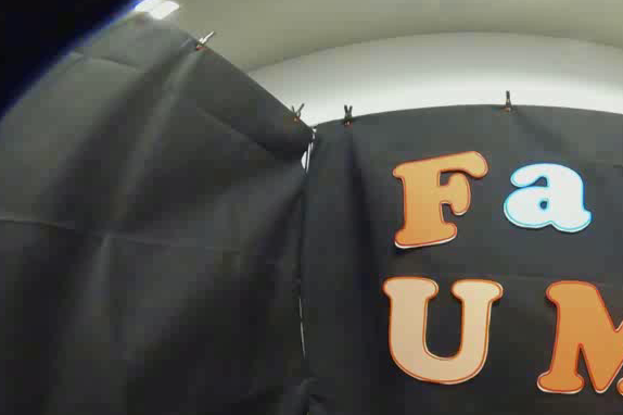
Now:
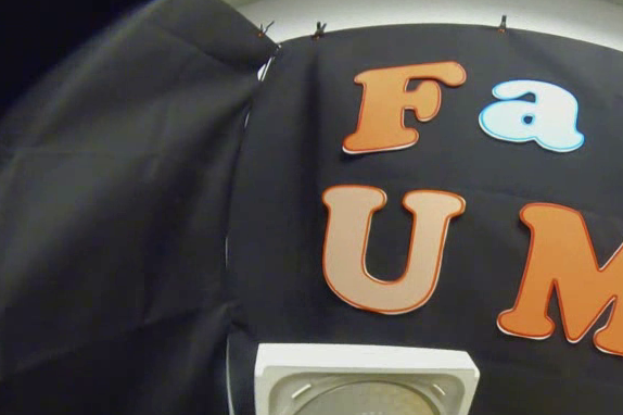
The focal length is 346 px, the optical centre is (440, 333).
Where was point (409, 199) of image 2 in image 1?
[457, 288]
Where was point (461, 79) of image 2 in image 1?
[484, 170]
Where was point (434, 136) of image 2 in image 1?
[468, 226]
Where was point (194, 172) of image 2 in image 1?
[267, 265]
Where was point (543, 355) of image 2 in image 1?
[577, 405]
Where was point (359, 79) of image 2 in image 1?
[397, 173]
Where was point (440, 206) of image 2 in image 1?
[482, 293]
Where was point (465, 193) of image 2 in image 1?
[501, 280]
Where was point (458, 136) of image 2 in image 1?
[488, 225]
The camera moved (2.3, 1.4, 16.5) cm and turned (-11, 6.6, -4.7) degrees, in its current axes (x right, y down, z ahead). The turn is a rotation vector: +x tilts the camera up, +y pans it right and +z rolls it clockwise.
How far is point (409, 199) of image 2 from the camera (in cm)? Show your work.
In image 1: (457, 288)
Lens distortion: too large to triangulate
Estimated depth ≈ 63.4 cm
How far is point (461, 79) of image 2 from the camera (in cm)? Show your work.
In image 1: (484, 170)
Lens distortion: too large to triangulate
Estimated depth ≈ 58.5 cm
